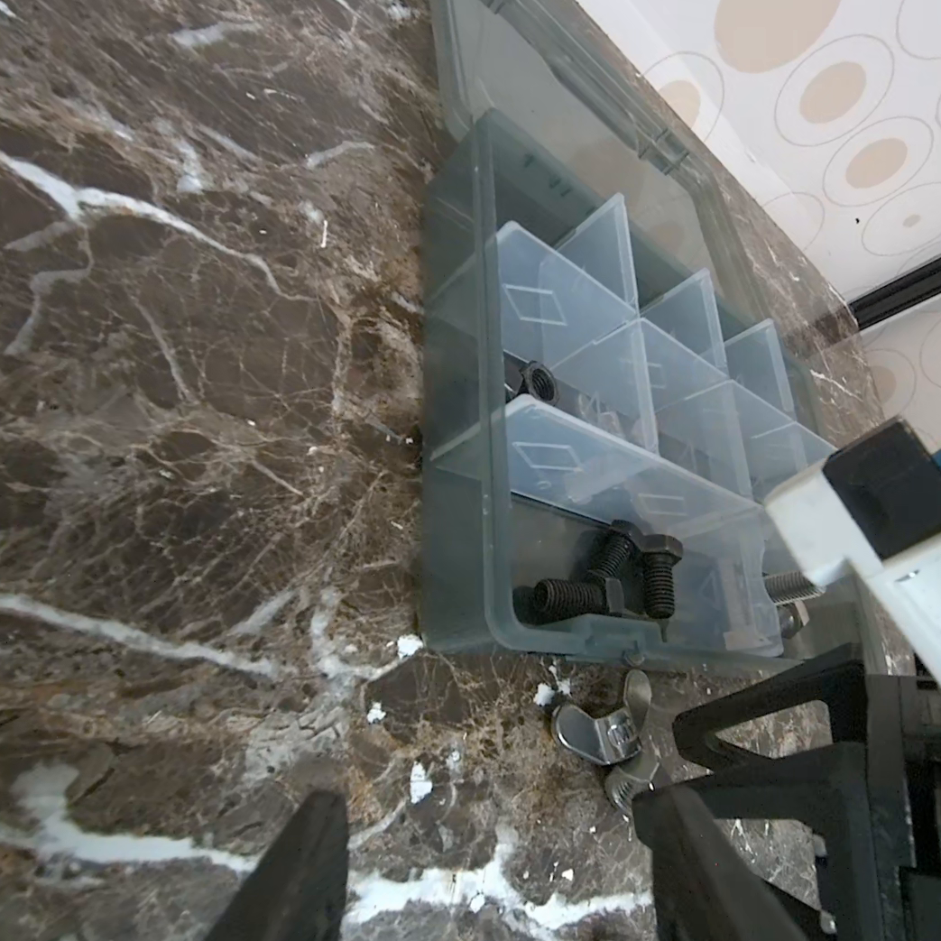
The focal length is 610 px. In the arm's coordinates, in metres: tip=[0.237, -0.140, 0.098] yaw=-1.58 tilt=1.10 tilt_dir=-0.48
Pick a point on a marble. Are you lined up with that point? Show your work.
Marble: pixel (14, 413)
Spot straight below the gripper: (251, 822)
Gap right in the picture ≈ -0.074 m
Gap up in the picture ≈ 0.084 m
Picture right, in the arm's axes = (cos(yaw), sin(yaw)) = (cos(-1.58), sin(-1.58)) = (-0.009, -1.000)
Picture up, in the arm's axes = (-sin(yaw), cos(yaw)) = (1.000, -0.009)
Move = gap right × picture right + gap up × picture up = -0.074 × (-0.009, -1.000) + 0.084 × (1.000, -0.009) = (0.085, 0.073) m
Target = tip + move = (0.237, -0.140) + (0.085, 0.073) = (0.322, -0.067) m
Length of the move = √(0.085² + 0.073²) = 0.112 m
Lined up (within 0.02 m)? 0.112 ≥ 0.02, so no
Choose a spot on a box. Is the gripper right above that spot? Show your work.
Box: pixel (452, 503)
Spot straight below the gripper: (251, 822)
Gap right in the picture ≈ 0.041 m
Gap up in the picture ≈ 0.086 m
Picture right, in the arm's axes = (cos(yaw), sin(yaw)) = (cos(-1.58), sin(-1.58)) = (-0.009, -1.000)
Picture up, in the arm's axes = (-sin(yaw), cos(yaw)) = (1.000, -0.009)
Move = gap right × picture right + gap up × picture up = 0.041 × (-0.009, -1.000) + 0.086 × (1.000, -0.009) = (0.086, -0.042) m
Target = tip + move = (0.237, -0.140) + (0.086, -0.042) = (0.323, -0.182) m
Length of the move = √(0.086² + (-0.042)²) = 0.096 m
Lined up (within 0.02 m)? 0.096 ≥ 0.02, so no
